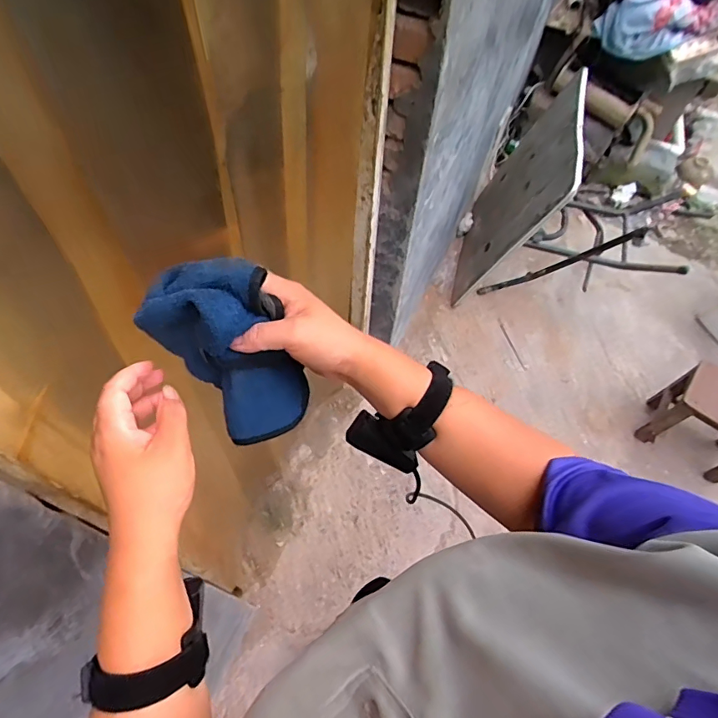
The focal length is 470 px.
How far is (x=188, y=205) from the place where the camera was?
1.539 ft

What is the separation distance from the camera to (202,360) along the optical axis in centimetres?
36.5

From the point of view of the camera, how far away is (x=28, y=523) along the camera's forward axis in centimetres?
32.8

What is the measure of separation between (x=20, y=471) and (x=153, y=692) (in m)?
0.223

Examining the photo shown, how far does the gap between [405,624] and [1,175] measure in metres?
0.377

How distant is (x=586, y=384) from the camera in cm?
157.3

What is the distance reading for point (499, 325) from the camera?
1725 millimetres

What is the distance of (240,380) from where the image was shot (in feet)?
1.263

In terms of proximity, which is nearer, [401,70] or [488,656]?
[488,656]

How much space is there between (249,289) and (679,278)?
61.15 inches

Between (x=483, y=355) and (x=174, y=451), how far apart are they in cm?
141.9

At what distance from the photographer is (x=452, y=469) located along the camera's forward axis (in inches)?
15.66

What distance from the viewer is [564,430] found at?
1.518 metres

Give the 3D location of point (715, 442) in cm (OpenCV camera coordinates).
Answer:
(111.4, 26.2, 146.2)

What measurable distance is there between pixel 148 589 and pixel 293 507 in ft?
3.407

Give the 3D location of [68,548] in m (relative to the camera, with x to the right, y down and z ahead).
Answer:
(-0.237, 0.155, 0.383)

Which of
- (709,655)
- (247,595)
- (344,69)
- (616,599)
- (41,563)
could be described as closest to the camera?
(709,655)

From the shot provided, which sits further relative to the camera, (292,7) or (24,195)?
(292,7)

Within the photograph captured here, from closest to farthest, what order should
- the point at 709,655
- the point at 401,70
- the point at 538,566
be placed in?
1. the point at 709,655
2. the point at 538,566
3. the point at 401,70

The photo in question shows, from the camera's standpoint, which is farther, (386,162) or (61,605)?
(386,162)

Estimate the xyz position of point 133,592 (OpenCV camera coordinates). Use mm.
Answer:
(-145, 150, 301)

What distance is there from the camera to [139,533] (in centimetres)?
31.1

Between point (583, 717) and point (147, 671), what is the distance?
0.257 metres
